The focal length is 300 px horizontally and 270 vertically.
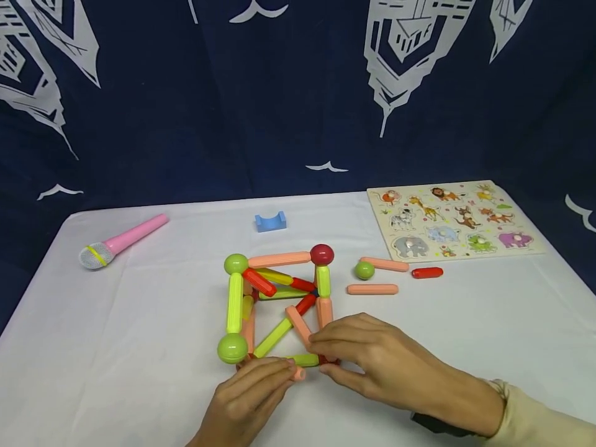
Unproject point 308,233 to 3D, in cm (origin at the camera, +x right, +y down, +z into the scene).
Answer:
(2.1, 2.4, 61.2)

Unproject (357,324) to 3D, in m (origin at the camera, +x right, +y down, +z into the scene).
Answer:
(0.064, 0.121, 0.322)

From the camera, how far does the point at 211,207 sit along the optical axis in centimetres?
67.3

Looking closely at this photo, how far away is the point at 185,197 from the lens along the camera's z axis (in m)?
0.667

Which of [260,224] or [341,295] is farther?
[260,224]

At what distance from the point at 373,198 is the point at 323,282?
330 millimetres

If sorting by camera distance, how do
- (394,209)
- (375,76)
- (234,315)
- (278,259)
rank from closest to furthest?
(234,315), (278,259), (375,76), (394,209)

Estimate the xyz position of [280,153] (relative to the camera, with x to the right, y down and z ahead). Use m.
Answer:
(-0.035, -0.151, 0.574)

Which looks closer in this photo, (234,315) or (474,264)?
(234,315)

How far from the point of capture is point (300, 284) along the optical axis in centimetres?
46.5

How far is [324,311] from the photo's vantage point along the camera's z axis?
0.424 metres

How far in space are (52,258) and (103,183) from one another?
19.3 cm

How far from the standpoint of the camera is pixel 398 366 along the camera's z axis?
0.274 metres

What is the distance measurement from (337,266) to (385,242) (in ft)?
0.382

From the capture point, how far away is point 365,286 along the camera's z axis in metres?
0.515

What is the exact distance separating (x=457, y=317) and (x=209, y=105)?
556 millimetres

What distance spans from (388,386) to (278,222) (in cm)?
39.3

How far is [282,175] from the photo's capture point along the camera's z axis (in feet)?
2.053

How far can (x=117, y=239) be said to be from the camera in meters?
0.564

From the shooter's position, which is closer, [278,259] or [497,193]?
[278,259]

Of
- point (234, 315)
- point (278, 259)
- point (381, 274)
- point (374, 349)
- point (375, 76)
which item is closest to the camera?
point (374, 349)

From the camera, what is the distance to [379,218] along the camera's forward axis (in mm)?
637

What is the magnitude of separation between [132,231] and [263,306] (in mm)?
319
